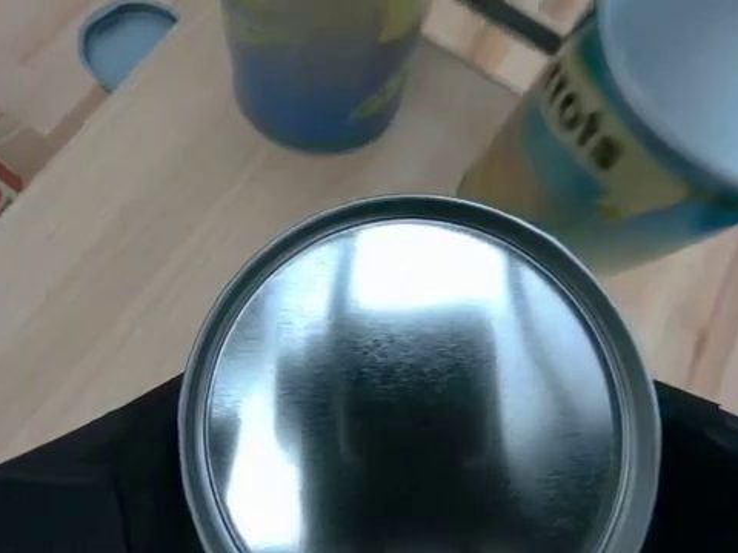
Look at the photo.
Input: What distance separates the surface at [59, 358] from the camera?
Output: 16.0 centimetres
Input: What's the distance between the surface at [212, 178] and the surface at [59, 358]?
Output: 8.0 centimetres
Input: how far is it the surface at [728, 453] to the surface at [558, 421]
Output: 2.0 centimetres
